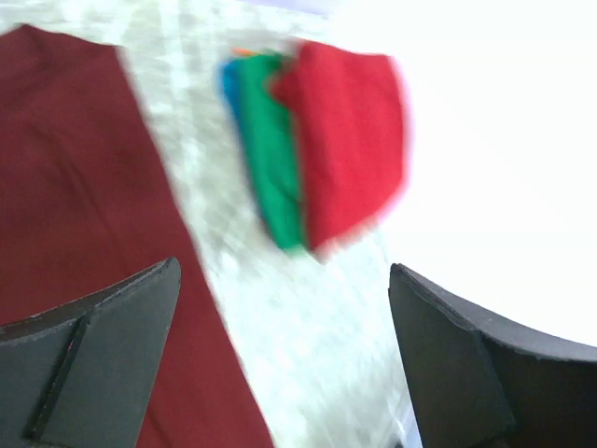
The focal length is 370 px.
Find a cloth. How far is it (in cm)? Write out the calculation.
Position in the image: (342, 97)
Edge pixels: (325, 45), (367, 220)
Size in pixels = √((367 − 325)² + (220 − 45)²) = 180 px
Real size ≈ 18.7 cm
Distance = focal length × real size ÷ size in pixels = 370 × 18.7 ÷ 180 = 38.4 cm
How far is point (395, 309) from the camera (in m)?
0.139
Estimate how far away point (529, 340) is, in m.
0.073
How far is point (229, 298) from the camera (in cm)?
36.4
